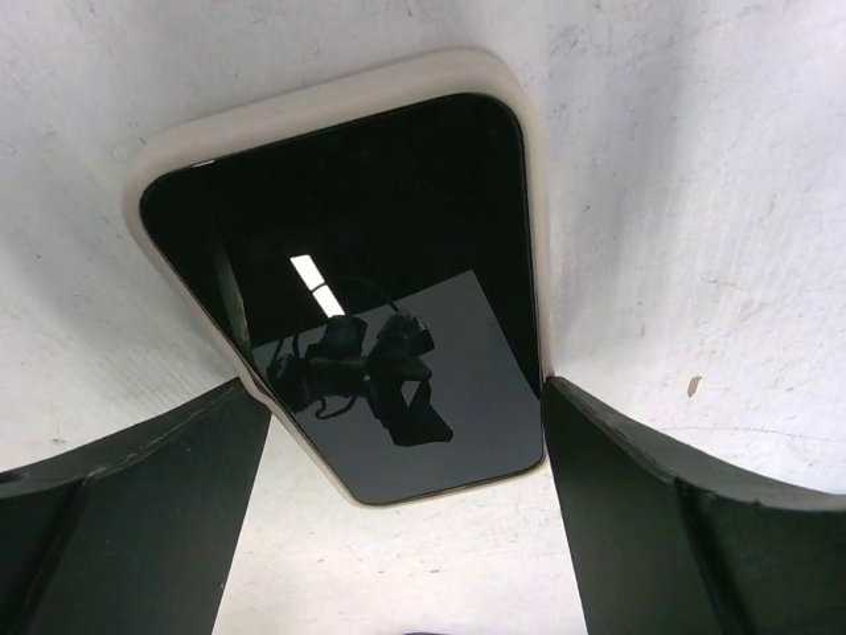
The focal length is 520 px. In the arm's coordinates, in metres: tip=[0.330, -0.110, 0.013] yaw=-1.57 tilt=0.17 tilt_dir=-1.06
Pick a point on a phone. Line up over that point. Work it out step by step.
Phone: pixel (350, 224)
Spot straight below the gripper: (402, 383)
Gap right in the picture ≈ -0.010 m
Gap up in the picture ≈ 0.060 m
Picture right, in the arm's axes = (cos(yaw), sin(yaw)) = (cos(-1.57), sin(-1.57)) = (0.001, -1.000)
Picture up, in the arm's axes = (-sin(yaw), cos(yaw)) = (1.000, 0.001)
Move = gap right * picture right + gap up * picture up = -0.010 * (0.001, -1.000) + 0.060 * (1.000, 0.001) = (0.060, 0.010) m
Goal = tip + move = (0.330, -0.110) + (0.060, 0.010) = (0.390, -0.100) m
Length of the move = sqrt(0.060^2 + 0.010^2) = 0.061 m
Lined up before moving (within 0.02 m)? 0.061 >= 0.02, so no
